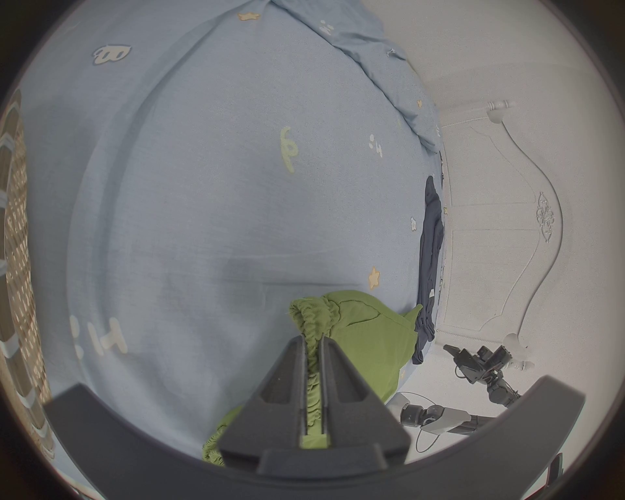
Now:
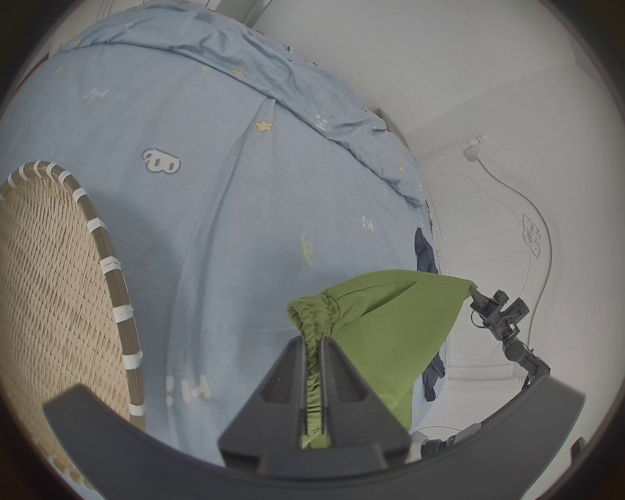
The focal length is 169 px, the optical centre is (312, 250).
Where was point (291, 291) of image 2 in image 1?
[256, 201]
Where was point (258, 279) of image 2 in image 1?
[202, 176]
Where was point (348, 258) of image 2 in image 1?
[347, 177]
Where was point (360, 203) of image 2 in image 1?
[368, 120]
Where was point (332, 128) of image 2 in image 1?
[340, 35]
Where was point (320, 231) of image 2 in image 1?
[311, 132]
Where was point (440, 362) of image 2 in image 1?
[431, 325]
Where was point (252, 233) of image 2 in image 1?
[204, 114]
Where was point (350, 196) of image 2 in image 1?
[356, 108]
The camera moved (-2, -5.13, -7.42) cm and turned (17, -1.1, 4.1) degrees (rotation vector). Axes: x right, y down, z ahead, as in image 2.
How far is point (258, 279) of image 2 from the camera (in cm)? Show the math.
Match in image 1: (202, 176)
Lens distortion: too large to triangulate
Depth by eye ≈ 19.6 cm
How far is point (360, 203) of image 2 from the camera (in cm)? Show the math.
Match in image 1: (368, 120)
Lens distortion: too large to triangulate
Depth by eye ≈ 39.4 cm
